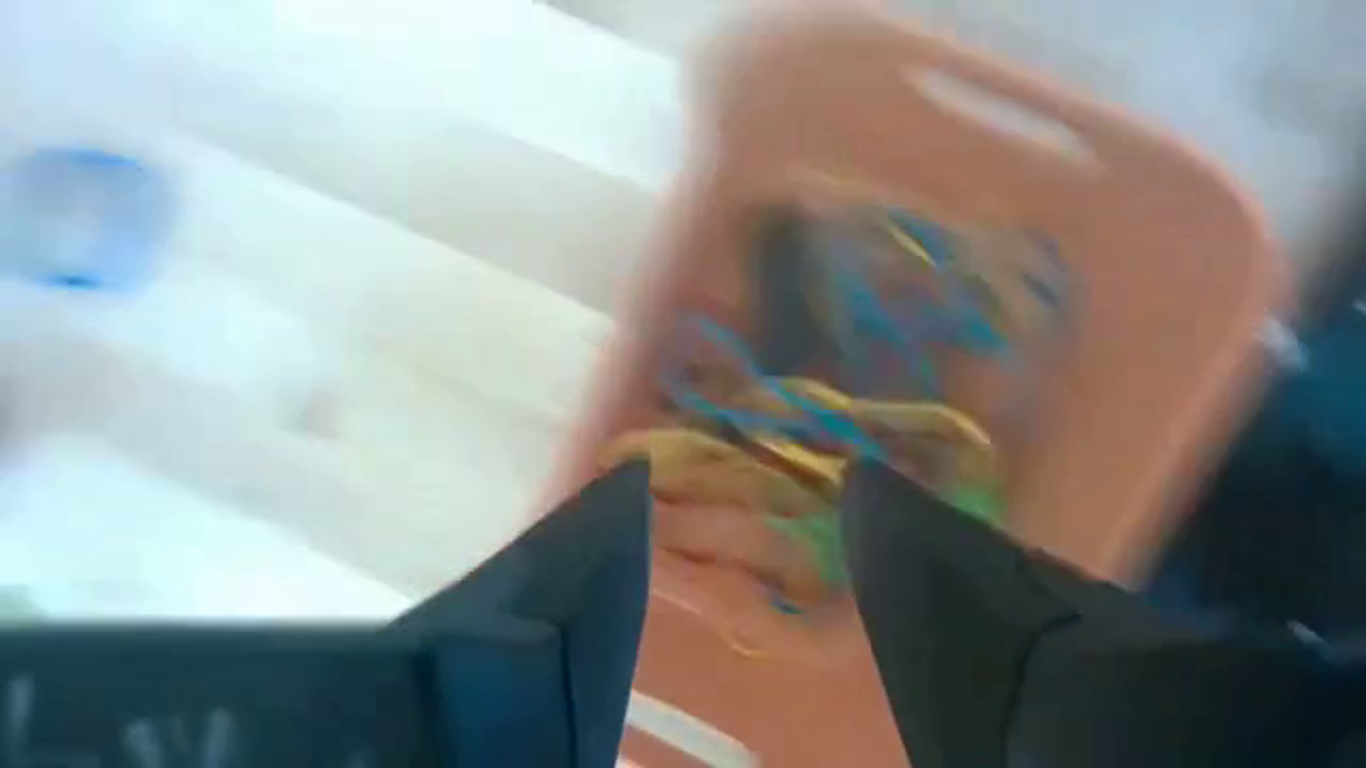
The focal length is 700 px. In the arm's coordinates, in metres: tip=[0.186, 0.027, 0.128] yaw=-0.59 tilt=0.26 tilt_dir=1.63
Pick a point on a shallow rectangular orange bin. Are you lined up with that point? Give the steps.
Shallow rectangular orange bin: at (846, 99)
Going straight down, the gripper lands at: (775, 385)
Error right in the image ~ 0.019 m
Error up in the image ~ 0.085 m
Image right, in the arm's axes = (cos(yaw), sin(yaw)) = (cos(-0.59), sin(-0.59)) = (0.831, -0.556)
Image up, in the arm's axes = (-sin(yaw), cos(yaw)) = (0.556, 0.831)
Move = error right * image right + error up * image up = 0.019 * (0.831, -0.556) + 0.085 * (0.556, 0.831) = (0.063, 0.060) m
Target = tip + move = (0.186, 0.027) + (0.063, 0.060) = (0.249, 0.087) m
Length of the move = sqrt(0.063**2 + 0.060**2) = 0.087 m
Lined up (within 0.02 m)? 0.087 >= 0.02, so no
